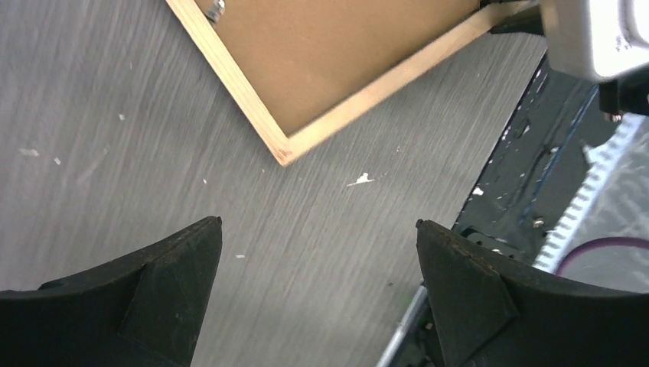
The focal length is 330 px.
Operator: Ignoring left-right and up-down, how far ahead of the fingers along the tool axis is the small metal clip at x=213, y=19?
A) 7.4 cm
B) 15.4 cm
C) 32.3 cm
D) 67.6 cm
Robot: B
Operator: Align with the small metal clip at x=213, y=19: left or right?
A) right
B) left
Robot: B
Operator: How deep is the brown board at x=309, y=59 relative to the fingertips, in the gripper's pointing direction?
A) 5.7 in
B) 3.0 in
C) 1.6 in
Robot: A
